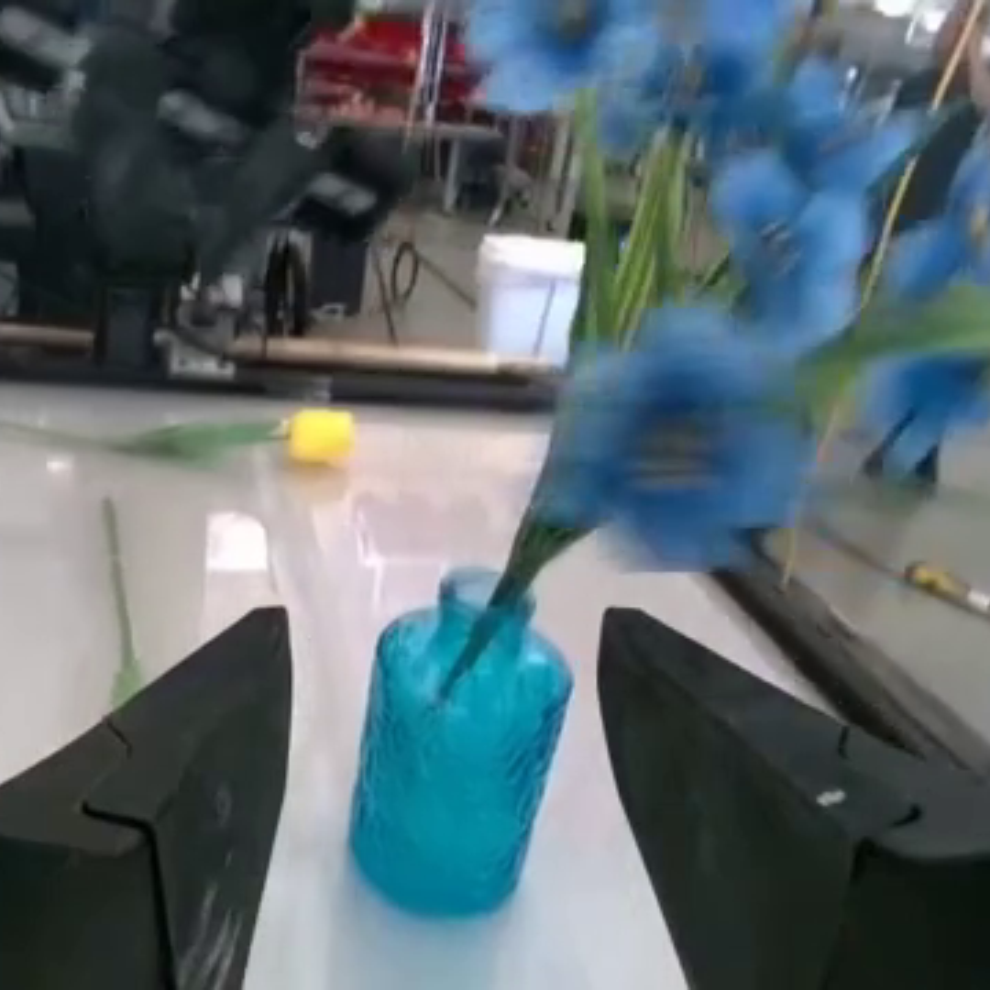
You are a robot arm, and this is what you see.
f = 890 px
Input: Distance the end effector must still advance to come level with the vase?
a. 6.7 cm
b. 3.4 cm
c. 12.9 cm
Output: c
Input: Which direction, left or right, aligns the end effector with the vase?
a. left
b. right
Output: b
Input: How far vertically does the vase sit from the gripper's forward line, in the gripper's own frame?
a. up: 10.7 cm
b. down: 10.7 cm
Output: b
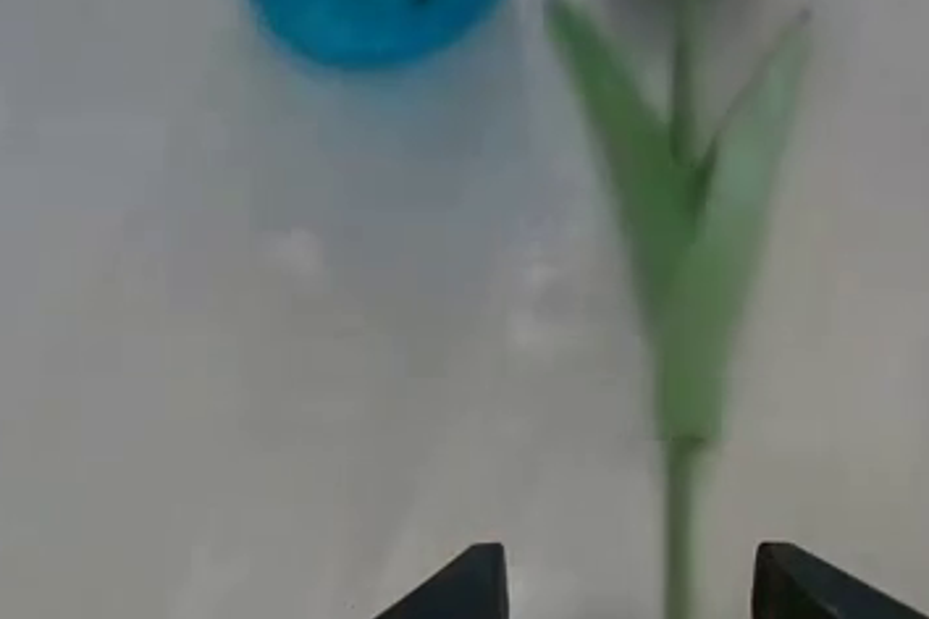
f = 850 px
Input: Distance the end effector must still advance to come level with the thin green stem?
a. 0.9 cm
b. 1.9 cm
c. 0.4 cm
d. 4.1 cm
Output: d
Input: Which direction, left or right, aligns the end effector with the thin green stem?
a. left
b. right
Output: b
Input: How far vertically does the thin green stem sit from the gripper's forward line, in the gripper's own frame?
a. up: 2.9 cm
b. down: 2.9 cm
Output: b
